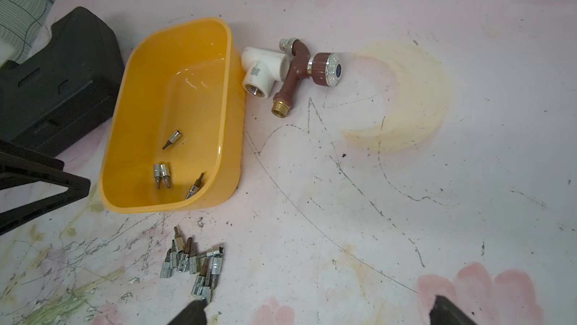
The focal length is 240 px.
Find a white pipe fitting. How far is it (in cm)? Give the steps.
Location: (266, 65)
Endpoints: (244, 70), (285, 77)
Span in the image = sqrt((285 - 244)**2 + (77 - 70)**2) = 42 px
Actual span ~ 5.5 cm
Depth = focal length * actual span / span in the image = 240 * 5.5 / 42 = 31.4 cm
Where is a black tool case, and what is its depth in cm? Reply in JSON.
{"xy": [46, 100], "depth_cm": 36.3}
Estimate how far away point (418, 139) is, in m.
0.28
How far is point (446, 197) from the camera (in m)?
0.26
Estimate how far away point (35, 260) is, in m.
0.36
